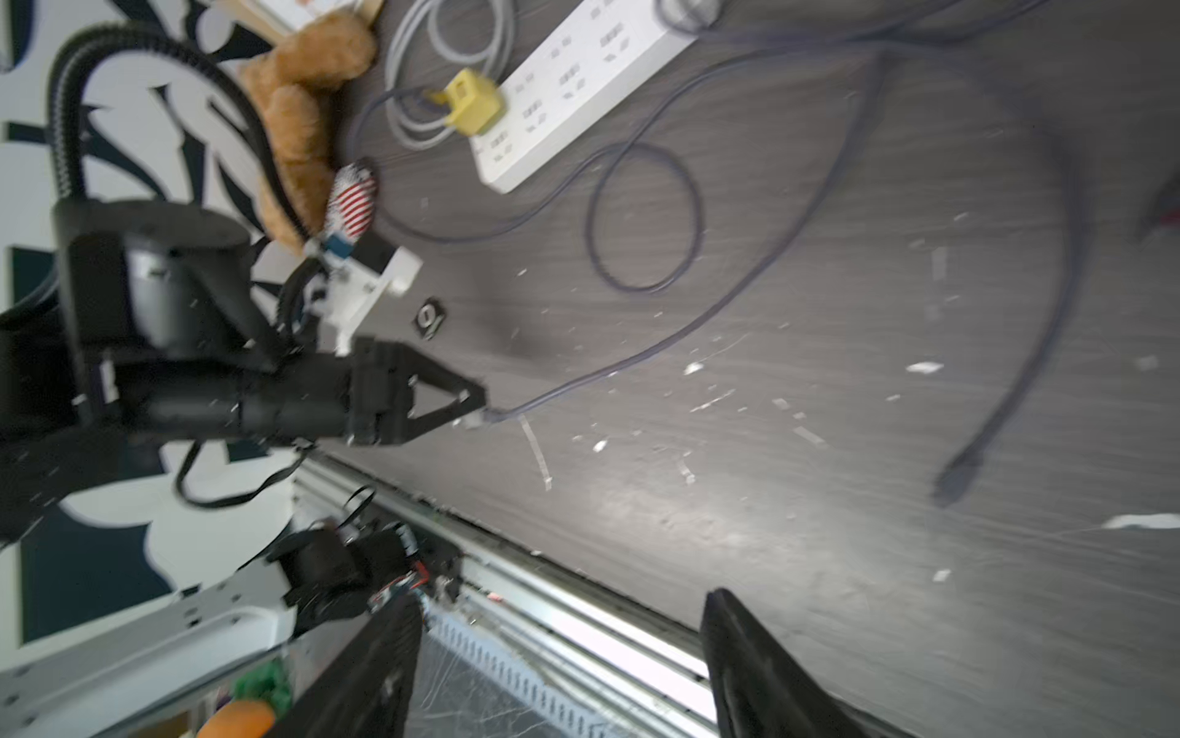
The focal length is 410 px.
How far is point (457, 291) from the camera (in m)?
0.47
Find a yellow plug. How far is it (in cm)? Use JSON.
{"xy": [473, 93], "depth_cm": 33.9}
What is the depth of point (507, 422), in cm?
43.3
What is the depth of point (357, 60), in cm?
51.2
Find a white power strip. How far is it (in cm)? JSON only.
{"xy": [612, 44], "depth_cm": 31.8}
